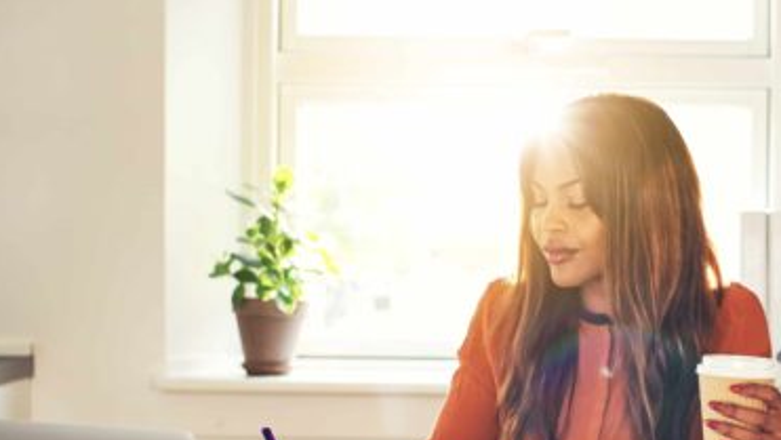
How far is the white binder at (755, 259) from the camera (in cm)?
258.0
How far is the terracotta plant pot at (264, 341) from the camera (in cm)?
264.8
